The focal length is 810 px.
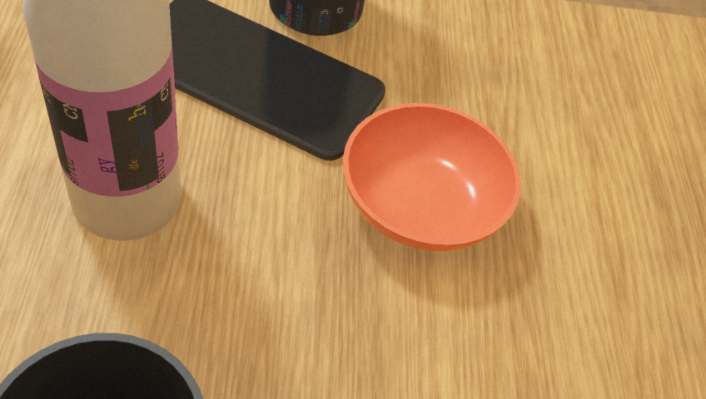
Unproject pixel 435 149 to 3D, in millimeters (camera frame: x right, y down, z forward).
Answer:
(50, -31, 496)

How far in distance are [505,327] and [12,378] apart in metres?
0.254

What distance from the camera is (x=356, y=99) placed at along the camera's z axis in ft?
1.684

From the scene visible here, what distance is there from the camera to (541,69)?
0.565 m

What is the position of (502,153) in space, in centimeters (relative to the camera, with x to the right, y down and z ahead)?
(8.7, -2.7, 47.5)

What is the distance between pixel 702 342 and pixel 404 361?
0.554 ft

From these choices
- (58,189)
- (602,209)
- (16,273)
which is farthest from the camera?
(602,209)

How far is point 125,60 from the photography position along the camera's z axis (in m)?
0.339

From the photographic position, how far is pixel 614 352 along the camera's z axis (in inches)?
17.23

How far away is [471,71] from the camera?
1.820 feet

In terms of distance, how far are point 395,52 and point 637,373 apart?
26.0 cm

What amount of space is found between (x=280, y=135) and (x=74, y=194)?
12.9 centimetres

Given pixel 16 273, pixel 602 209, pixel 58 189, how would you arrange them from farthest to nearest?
pixel 602 209 > pixel 58 189 > pixel 16 273

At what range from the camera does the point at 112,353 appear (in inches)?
11.95

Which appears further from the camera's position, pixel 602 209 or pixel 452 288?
pixel 602 209

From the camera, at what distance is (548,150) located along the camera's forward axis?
52.0cm

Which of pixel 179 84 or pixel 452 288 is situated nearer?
pixel 452 288

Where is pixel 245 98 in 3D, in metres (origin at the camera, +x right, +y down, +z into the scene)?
(-0.066, -0.062, 0.501)

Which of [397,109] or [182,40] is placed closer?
[397,109]

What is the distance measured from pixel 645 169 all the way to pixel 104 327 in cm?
34.2

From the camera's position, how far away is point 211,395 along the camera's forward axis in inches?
15.52

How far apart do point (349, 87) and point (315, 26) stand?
0.182 feet

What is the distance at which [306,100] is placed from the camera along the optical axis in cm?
50.7
